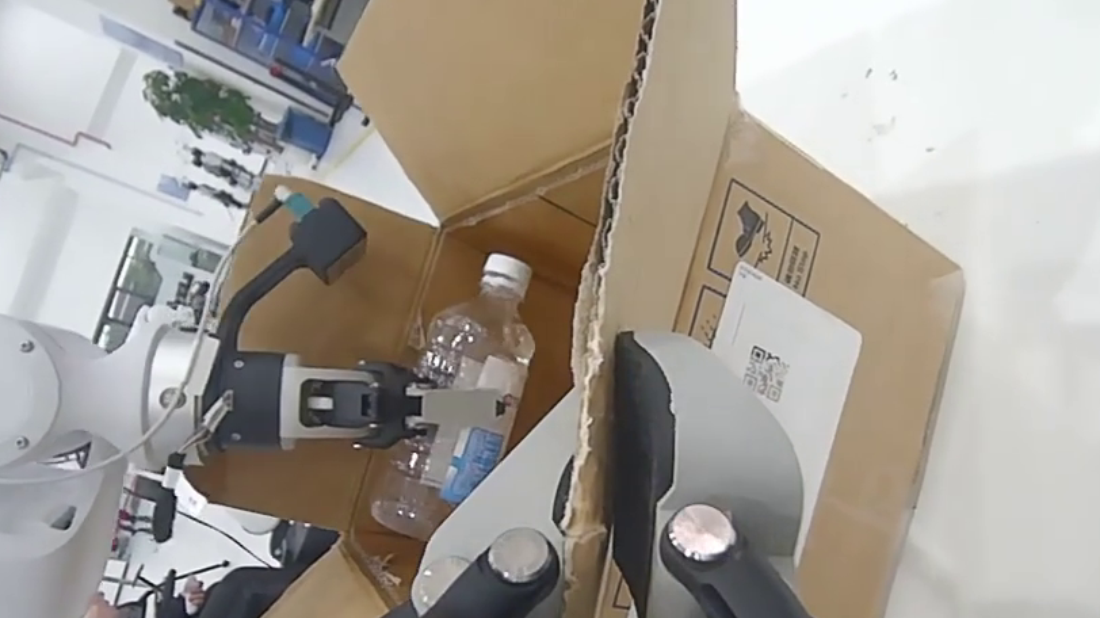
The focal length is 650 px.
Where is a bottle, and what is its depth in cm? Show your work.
Position in the image: (477, 347)
Edges: (418, 537), (509, 256)
Size in pixels = √((509 − 418)² + (537 − 256)²) = 295 px
Physical size ≈ 19.2 cm
Distance = focal length × physical size / size in pixels = 650 × 19.2 / 295 = 42.3 cm
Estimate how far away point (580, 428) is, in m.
0.112
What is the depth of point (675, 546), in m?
0.083
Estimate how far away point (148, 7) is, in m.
4.431
